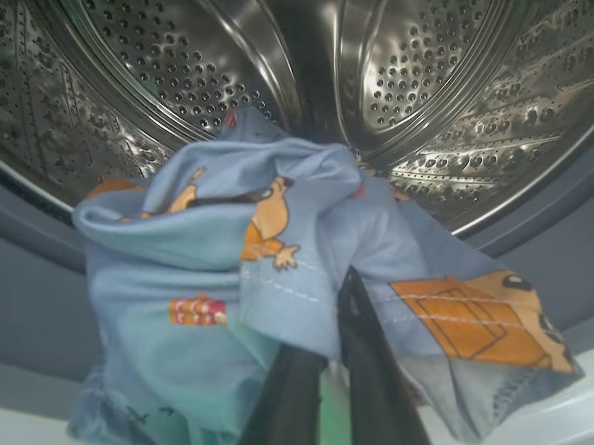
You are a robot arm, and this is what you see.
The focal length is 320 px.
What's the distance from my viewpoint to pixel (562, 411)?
about 155 millimetres
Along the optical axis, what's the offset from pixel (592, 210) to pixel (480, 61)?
about 233 millimetres
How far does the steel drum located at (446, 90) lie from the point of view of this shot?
about 389 millimetres
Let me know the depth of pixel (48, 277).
about 125 millimetres
